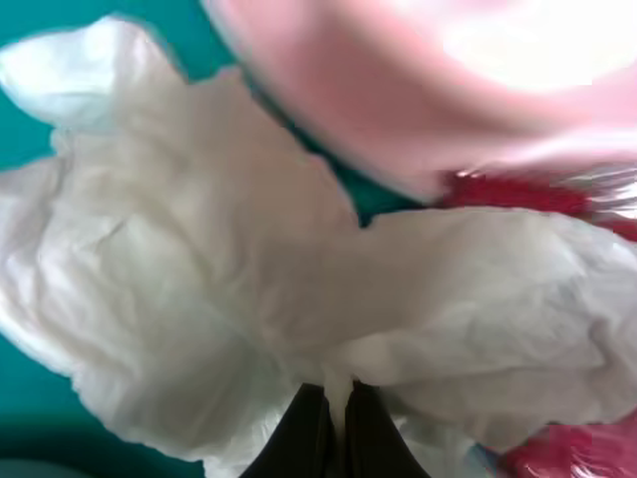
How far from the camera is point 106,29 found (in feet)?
0.36

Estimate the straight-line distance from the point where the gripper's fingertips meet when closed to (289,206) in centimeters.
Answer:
4.7

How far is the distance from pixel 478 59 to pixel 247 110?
5.8 cm

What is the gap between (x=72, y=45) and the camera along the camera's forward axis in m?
0.11

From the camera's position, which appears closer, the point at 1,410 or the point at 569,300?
the point at 569,300

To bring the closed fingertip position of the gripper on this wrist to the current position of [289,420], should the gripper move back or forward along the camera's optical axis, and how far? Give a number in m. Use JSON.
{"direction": "back", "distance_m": 0.025}

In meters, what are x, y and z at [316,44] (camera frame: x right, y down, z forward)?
(0.000, -0.046, 0.102)

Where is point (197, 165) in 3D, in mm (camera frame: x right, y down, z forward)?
(-30, -19, 110)

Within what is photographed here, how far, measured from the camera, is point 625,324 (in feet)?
0.37

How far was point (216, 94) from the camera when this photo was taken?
0.359 ft

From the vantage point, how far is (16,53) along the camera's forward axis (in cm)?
11.6

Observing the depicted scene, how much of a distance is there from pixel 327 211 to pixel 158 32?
0.07m

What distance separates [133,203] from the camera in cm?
10.8

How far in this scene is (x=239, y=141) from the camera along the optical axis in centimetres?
11.1

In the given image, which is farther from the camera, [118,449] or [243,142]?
[118,449]

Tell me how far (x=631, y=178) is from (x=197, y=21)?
120 mm

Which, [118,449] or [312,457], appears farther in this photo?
[118,449]

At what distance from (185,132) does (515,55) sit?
8.4 cm

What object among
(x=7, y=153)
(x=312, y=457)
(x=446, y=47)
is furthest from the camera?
(x=7, y=153)

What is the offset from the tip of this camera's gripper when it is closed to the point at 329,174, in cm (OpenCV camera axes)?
(-0.1, -5.1, 1.7)

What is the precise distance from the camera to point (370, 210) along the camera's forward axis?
0.381ft

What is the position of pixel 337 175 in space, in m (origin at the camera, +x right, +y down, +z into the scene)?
(0.005, -0.017, 0.114)

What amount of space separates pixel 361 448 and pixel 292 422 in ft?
0.04

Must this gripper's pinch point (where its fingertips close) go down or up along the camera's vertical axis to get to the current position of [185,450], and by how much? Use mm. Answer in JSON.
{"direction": "down", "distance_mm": 22}

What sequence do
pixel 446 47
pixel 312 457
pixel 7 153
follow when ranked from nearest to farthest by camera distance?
1. pixel 312 457
2. pixel 446 47
3. pixel 7 153

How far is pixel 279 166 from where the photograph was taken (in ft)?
0.37

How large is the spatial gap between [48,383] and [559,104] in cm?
16.8
